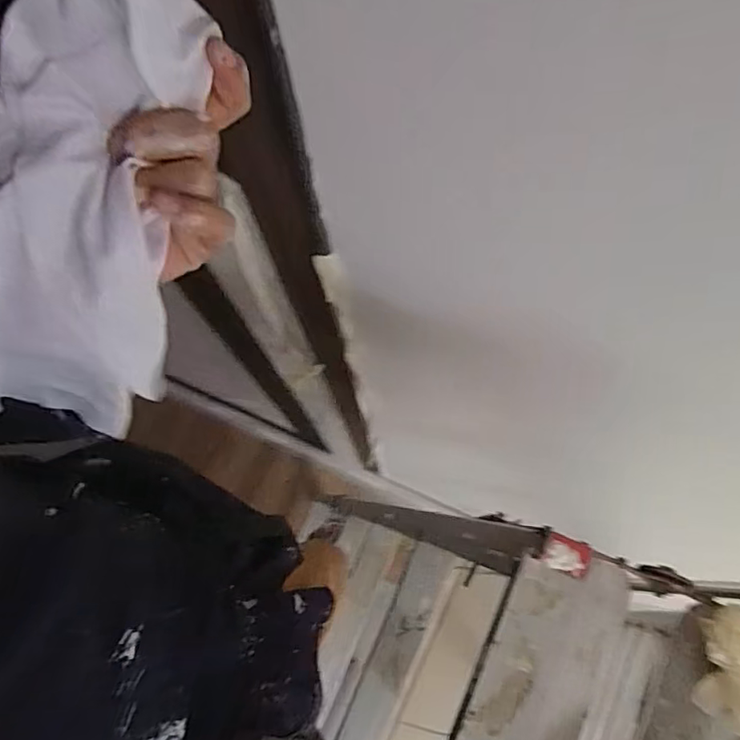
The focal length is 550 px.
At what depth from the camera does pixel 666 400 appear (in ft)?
2.066

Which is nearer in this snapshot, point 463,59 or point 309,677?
point 463,59

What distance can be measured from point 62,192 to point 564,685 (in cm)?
39.7

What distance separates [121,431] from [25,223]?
0.515 ft

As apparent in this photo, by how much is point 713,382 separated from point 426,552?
38.1 cm

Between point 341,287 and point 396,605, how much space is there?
1.159 ft

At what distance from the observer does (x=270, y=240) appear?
628 mm

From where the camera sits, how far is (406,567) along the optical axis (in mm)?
606

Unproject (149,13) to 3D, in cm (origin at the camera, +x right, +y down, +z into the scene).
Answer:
(-9.1, -14.9, 27.9)

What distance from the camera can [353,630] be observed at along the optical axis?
85.5cm

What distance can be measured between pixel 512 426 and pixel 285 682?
473 mm

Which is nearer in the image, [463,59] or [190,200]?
[190,200]

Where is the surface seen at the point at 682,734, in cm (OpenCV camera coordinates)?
(19.8, 23.1, 30.0)

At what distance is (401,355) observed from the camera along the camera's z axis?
73.9 centimetres

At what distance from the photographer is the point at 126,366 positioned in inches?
14.15

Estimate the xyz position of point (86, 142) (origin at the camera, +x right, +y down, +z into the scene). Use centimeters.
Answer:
(-13.1, -10.4, 30.3)

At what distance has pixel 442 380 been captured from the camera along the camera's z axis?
0.758 meters

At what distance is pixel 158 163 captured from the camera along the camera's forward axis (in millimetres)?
307

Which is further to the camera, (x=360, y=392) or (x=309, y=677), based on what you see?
(x=360, y=392)

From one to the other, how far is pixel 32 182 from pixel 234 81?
0.107 metres

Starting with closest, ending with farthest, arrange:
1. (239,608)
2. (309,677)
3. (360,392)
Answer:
(239,608) → (309,677) → (360,392)

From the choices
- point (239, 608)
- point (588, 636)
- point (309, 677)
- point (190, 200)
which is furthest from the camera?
point (309, 677)

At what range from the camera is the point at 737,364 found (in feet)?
1.871
